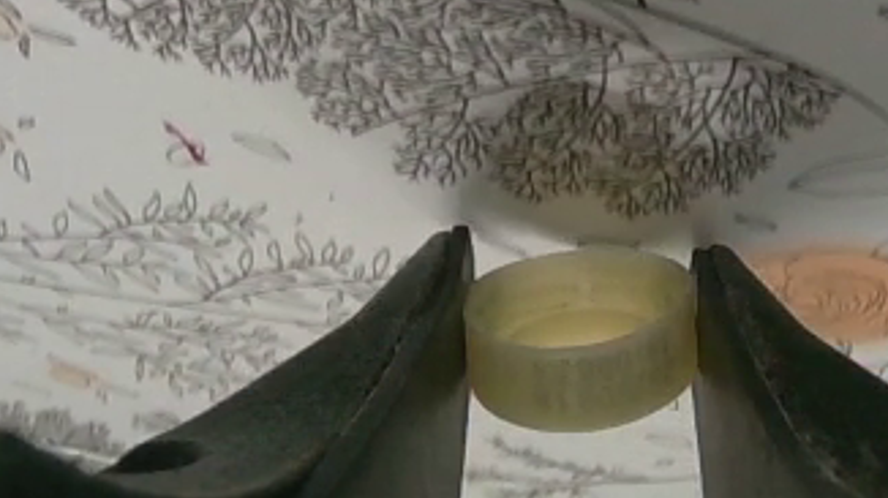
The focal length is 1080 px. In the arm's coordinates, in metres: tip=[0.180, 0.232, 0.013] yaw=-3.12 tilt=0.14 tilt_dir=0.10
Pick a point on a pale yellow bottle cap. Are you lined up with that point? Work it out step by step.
Pale yellow bottle cap: pixel (581, 333)
Going straight down, the gripper lands at: (583, 261)
Gap right in the picture ~ 0.002 m
Gap up in the picture ~ 0.004 m
Picture right, in the arm's axes = (cos(yaw), sin(yaw)) = (cos(-3.12), sin(-3.12)) = (-1.000, -0.022)
Picture up, in the arm's axes = (-sin(yaw), cos(yaw)) = (0.022, -1.000)
Move = gap right * picture right + gap up * picture up = 0.002 * (-1.000, -0.022) + 0.004 * (0.022, -1.000) = (-0.002, -0.004) m
New position = tip + move = (0.180, 0.232) + (-0.002, -0.004) = (0.178, 0.228) m
Distance to move = sqrt((-0.002)**2 + (-0.004)**2) = 0.004 m
Lined up (within 0.02 m)? 0.004 < 0.02, so yes
